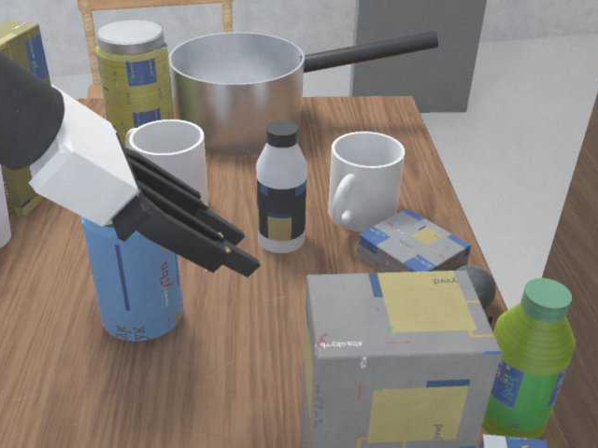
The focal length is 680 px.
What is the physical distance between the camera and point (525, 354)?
45.6 centimetres

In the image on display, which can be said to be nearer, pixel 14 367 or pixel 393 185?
pixel 14 367

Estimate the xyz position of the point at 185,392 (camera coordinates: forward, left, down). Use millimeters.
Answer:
(536, 90, 133)

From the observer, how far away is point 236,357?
1.863 ft

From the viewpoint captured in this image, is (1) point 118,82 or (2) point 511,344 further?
(1) point 118,82

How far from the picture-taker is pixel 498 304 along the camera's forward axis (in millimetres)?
628

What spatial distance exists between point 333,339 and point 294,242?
33.6cm

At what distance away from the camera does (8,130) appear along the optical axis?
0.341 metres

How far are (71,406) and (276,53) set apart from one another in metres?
0.561

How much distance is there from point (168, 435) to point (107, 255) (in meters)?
0.143

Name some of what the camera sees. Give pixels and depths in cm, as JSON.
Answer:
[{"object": "jar", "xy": [135, 75], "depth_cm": 75.9}, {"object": "pot", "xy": [261, 103], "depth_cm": 80.3}, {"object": "box", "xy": [411, 245], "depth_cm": 65.1}, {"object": "bottle", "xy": [530, 360], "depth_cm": 45.6}]

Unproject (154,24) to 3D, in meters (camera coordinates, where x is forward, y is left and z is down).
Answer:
(0.787, 0.168, -0.232)

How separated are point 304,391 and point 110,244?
18.9 cm

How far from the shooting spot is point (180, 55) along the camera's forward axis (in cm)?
88.1

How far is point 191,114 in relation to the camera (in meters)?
0.825

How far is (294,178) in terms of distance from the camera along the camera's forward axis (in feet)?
2.086

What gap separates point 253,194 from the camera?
0.768m
